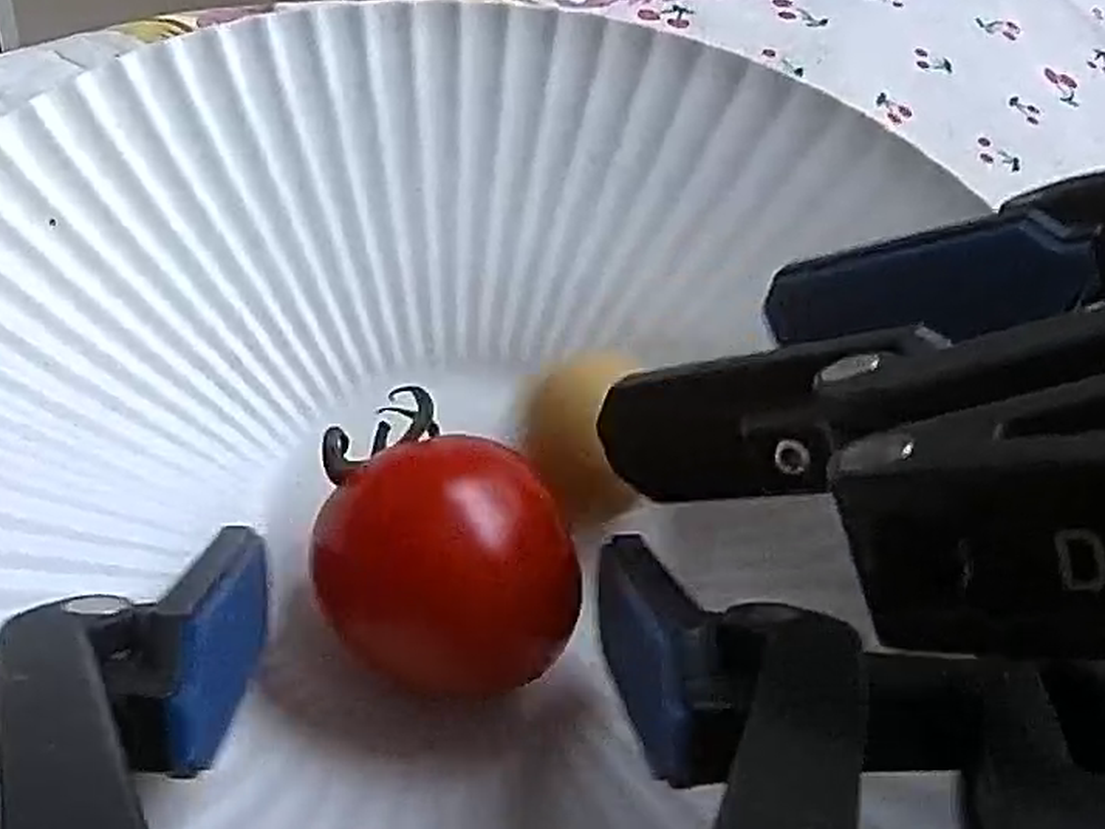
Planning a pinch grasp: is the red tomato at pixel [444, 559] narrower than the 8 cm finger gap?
yes

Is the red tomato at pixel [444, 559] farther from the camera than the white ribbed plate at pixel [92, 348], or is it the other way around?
the white ribbed plate

